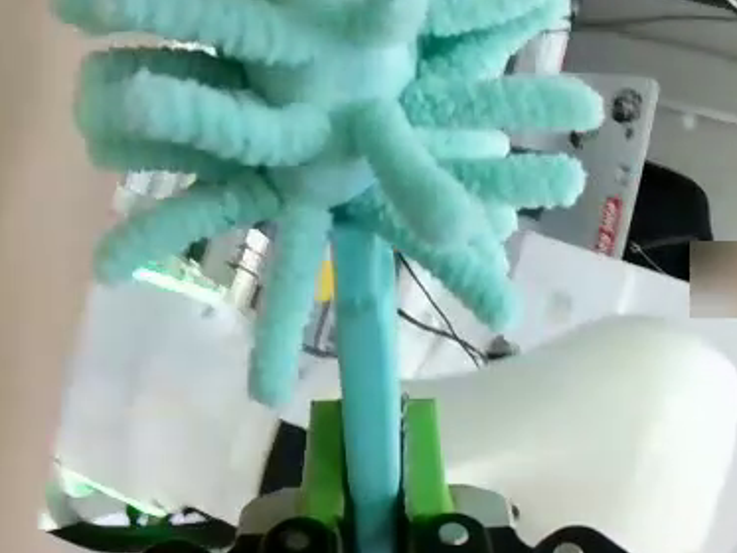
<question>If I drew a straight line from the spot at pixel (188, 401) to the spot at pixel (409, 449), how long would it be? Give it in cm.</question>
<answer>27.0 centimeters</answer>
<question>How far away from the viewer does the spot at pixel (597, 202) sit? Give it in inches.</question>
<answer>38.8 inches</answer>
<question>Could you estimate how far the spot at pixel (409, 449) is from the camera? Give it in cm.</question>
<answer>12.9 centimeters</answer>
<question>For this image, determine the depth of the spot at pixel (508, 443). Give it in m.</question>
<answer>0.324 meters</answer>
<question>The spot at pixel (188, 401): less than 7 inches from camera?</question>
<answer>nope</answer>
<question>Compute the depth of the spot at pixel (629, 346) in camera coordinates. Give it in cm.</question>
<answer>32.9 centimeters</answer>
